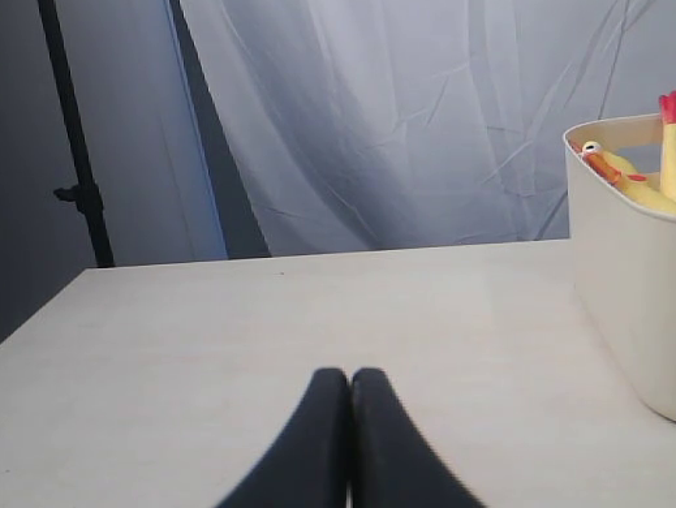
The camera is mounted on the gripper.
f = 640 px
- white curtain (x, y): (425, 89)
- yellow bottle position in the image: Not in the image
- depth of the spot at (556, 250): 0.675 meters
- the black stand pole z-depth: 0.829 meters
